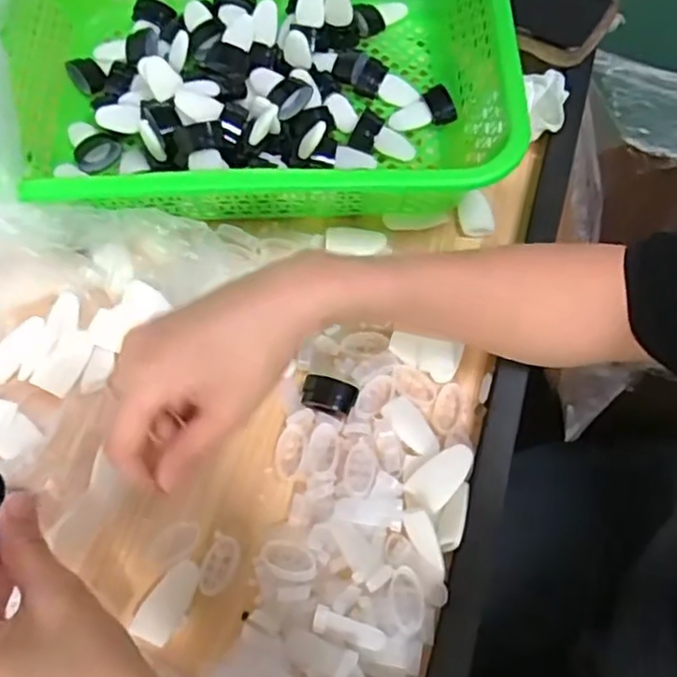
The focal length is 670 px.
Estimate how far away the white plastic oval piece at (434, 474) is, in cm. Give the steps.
Edge pixels: (461, 444), (409, 505)
True size ≈ 4.8 cm
Size in the image = √((461 - 409)² + (505 - 444)²) = 80 px
Depth = focal length × true size / size in the image = 670 × 4.8 / 80 = 40.2 cm
